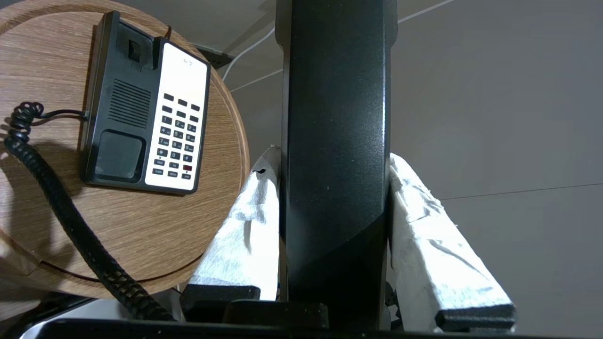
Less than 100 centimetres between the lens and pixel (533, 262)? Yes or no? yes
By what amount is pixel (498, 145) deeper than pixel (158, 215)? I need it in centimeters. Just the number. 27.8
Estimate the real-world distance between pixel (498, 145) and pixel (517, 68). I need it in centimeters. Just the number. 18.3
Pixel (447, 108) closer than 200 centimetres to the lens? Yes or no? yes
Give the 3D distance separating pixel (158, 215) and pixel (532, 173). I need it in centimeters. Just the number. 78.4
